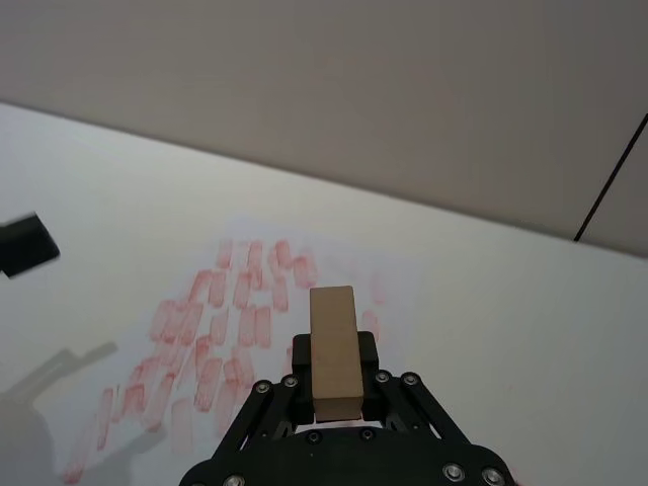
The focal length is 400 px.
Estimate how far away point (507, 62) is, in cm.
33.8
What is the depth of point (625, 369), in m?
0.301
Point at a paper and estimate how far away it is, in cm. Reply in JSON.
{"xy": [152, 412], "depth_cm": 26.8}
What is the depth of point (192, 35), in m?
0.432
